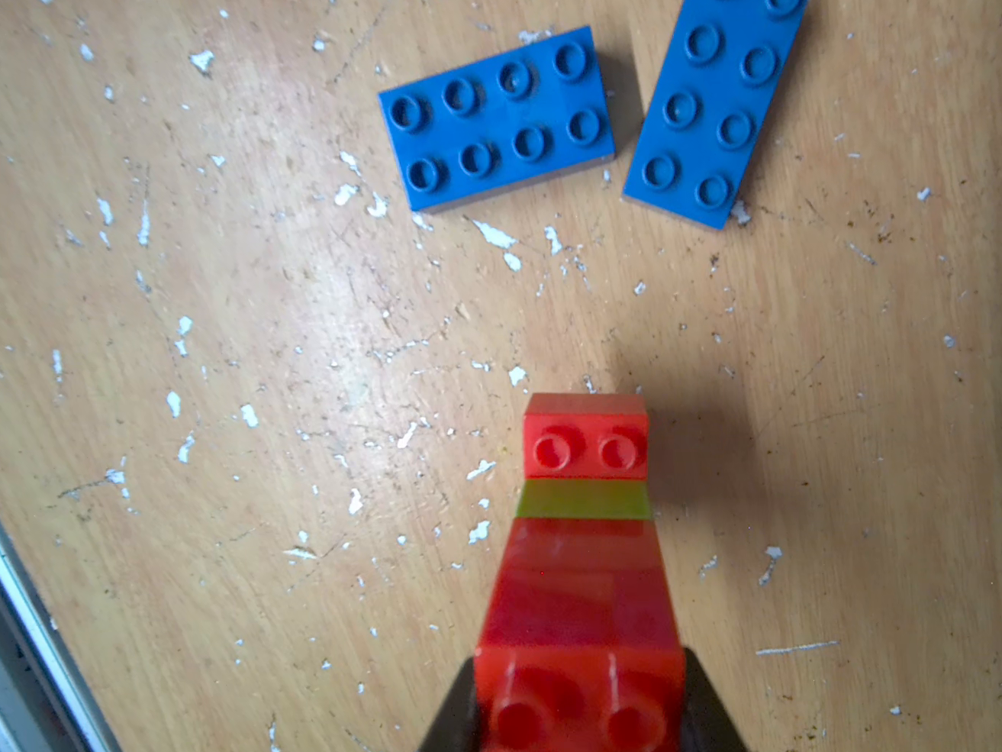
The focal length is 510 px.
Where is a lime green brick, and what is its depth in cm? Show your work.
Location: (605, 500)
Endpoints: (521, 497), (649, 500)
Apparent size = √((649 - 521)² + (500 - 497)²) = 128 px
Real size ≈ 2.9 cm
Distance = focal length × real size / apparent size = 510 × 2.9 / 128 = 11.6 cm
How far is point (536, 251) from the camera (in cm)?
17.2
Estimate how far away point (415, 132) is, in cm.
14.7
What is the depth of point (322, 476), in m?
0.20
